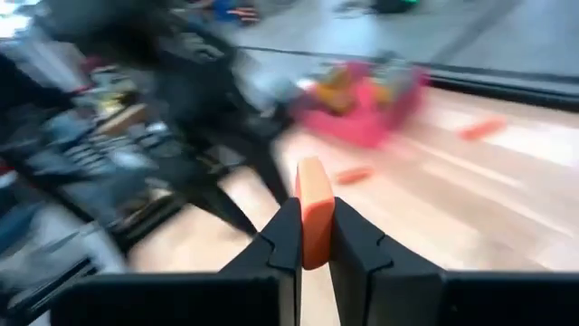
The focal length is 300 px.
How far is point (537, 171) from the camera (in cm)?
37.7
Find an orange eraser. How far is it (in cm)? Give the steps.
Position in the image: (314, 194)
Edges: (301, 214), (333, 211)
Size in pixels = √((333 - 301)² + (214 - 211)²) = 32 px
Actual size ≈ 1.0 cm
Depth = focal length × actual size / size in pixels = 300 × 1.0 / 32 = 9.4 cm
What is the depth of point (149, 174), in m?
0.204
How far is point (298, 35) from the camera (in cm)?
412.0
